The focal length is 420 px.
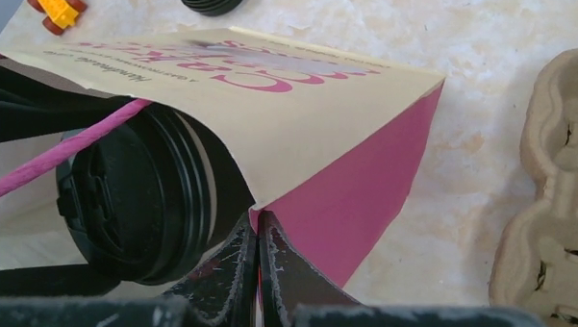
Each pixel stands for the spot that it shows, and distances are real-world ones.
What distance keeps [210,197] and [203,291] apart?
95 mm

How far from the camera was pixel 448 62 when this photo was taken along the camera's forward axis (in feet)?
1.304

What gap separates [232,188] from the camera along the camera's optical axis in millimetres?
180

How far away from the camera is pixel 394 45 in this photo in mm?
419

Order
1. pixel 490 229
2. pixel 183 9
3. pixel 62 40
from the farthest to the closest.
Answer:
pixel 62 40, pixel 183 9, pixel 490 229

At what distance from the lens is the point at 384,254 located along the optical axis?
0.368m

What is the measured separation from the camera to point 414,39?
41.4 cm

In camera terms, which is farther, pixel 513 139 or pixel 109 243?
pixel 513 139

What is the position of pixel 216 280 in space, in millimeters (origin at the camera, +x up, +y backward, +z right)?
(-24, -85, -15)

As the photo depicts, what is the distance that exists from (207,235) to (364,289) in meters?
0.232

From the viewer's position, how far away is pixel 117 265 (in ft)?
0.613

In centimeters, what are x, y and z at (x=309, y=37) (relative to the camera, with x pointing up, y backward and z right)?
(13.7, -45.2, 2.1)

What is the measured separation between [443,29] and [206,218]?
337 mm

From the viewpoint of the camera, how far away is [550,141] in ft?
0.967

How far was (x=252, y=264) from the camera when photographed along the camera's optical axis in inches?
3.92

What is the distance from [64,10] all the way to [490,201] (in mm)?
571

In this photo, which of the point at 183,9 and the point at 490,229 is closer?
the point at 490,229

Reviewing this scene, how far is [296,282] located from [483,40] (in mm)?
382

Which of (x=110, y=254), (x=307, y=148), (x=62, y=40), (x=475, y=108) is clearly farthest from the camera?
(x=62, y=40)

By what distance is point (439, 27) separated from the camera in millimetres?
410

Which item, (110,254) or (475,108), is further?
(475,108)

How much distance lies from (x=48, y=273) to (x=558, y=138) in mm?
331

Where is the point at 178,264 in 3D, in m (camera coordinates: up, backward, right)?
(-0.042, -0.173, -0.047)
